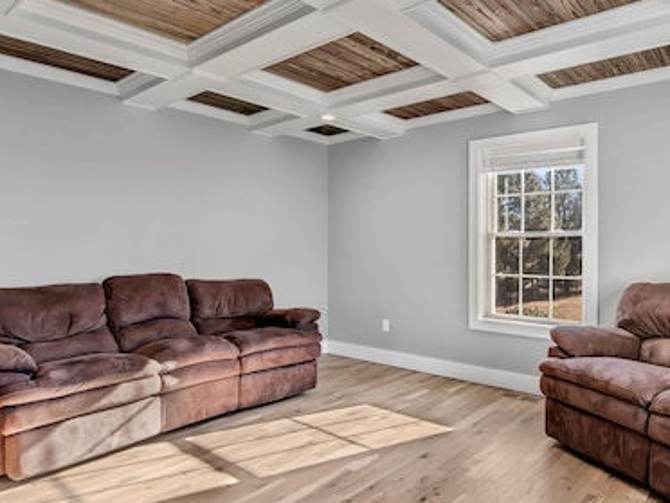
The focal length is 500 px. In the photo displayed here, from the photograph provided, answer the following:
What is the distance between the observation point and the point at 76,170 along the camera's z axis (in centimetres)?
406

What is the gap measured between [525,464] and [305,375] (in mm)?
1958

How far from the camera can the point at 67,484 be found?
9.37ft

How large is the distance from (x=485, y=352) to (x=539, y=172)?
170 centimetres

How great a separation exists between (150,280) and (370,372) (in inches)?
89.2

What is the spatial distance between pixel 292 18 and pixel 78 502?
2695 millimetres

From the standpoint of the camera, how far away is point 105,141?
4.20 meters

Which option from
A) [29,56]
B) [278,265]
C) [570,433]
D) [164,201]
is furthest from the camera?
[278,265]

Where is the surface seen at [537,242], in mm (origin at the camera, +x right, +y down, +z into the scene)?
(1810, -82, 4323)

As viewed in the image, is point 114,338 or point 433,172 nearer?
point 114,338

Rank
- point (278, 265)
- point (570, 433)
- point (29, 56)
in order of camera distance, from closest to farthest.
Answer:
point (570, 433), point (29, 56), point (278, 265)

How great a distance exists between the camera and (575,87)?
389 cm

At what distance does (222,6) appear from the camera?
2.77 metres

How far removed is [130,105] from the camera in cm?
432

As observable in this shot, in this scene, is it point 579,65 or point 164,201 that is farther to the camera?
point 164,201

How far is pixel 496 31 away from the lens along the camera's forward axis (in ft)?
9.74

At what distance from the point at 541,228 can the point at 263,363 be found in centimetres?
262

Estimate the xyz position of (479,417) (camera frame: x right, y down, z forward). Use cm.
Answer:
(109, 123, 368)

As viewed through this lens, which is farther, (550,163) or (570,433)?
(550,163)

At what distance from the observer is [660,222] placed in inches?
139

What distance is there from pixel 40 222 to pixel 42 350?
97 cm

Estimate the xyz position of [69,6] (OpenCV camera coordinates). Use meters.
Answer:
(-1.43, -1.34, 2.83)

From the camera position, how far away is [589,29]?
9.08 feet
